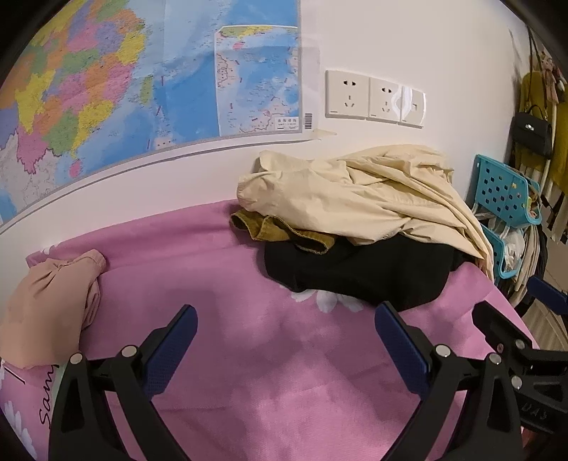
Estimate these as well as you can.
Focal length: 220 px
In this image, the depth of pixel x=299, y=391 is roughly 16.4 centimetres.
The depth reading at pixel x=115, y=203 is 29.5 centimetres.
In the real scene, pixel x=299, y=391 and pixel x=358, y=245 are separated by 18.7 centimetres, point to point.
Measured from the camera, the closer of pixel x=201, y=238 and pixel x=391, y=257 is pixel x=391, y=257.
